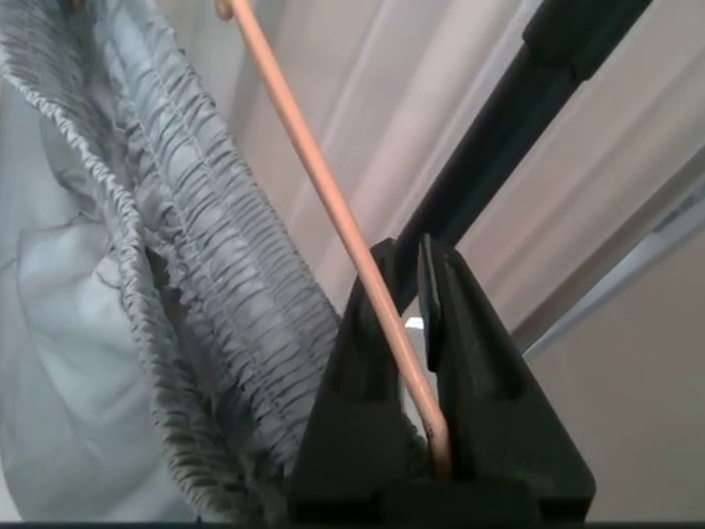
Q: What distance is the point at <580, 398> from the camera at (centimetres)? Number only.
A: 118.9
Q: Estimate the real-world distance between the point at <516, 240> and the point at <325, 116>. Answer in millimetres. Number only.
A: 658
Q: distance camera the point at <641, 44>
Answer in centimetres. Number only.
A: 85.7
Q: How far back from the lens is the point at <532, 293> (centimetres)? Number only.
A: 146.1
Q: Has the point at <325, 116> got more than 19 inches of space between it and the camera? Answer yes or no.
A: yes
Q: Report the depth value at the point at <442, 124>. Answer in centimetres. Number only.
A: 98.9
